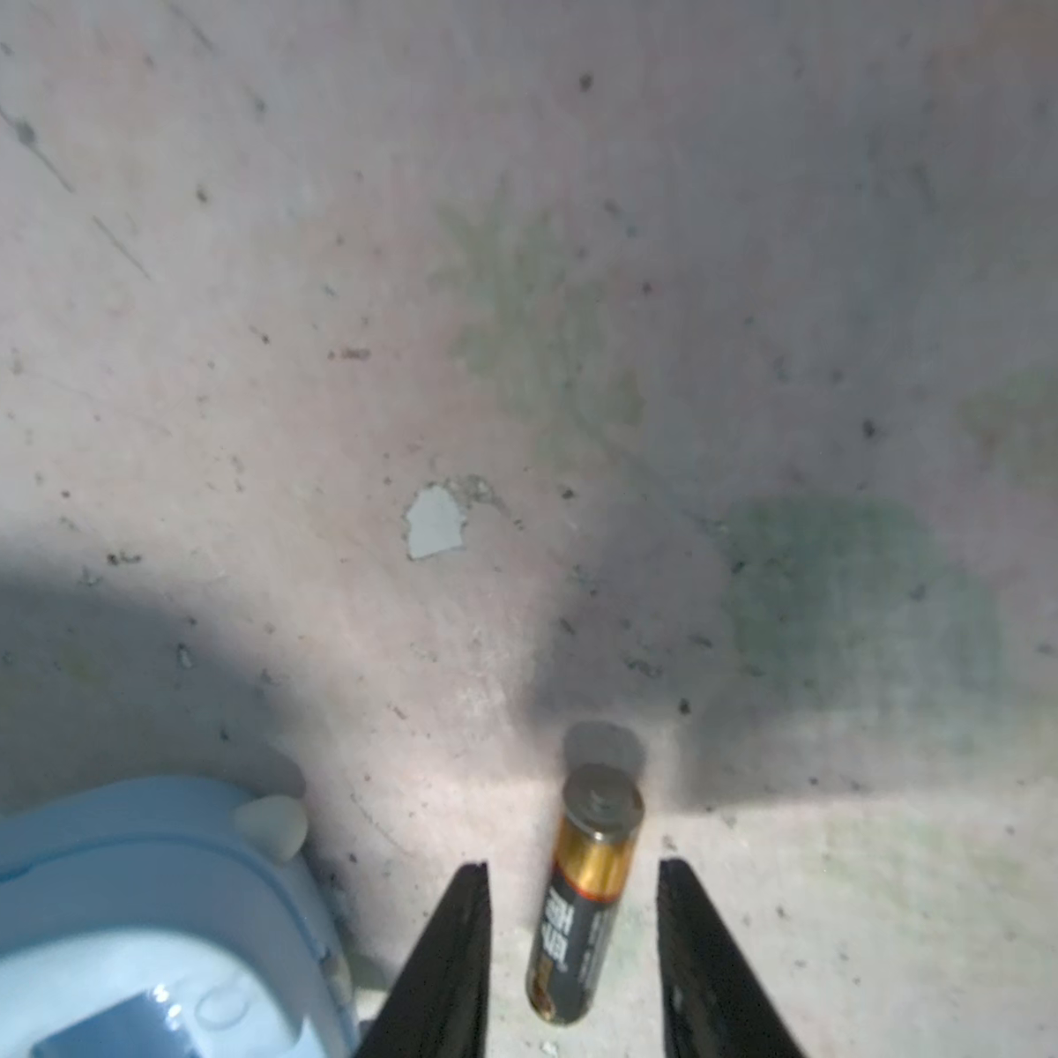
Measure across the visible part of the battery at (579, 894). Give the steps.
Actual size ≈ 1.3 cm
Edge pixels: (544, 888), (620, 902)
Size in pixels = √((620 - 544)² + (902 - 888)²) = 77 px
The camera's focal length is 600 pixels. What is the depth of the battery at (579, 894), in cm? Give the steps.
Distance = focal length · actual size / size in pixels = 600 · 1.3 / 77 = 10.1 cm
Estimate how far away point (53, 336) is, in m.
0.093
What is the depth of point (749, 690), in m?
0.094
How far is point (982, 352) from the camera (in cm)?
7.2
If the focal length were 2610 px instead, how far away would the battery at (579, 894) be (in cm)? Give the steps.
Distance = focal length · actual size / size in pixels = 2610 · 1.3 / 77 = 44.1 cm
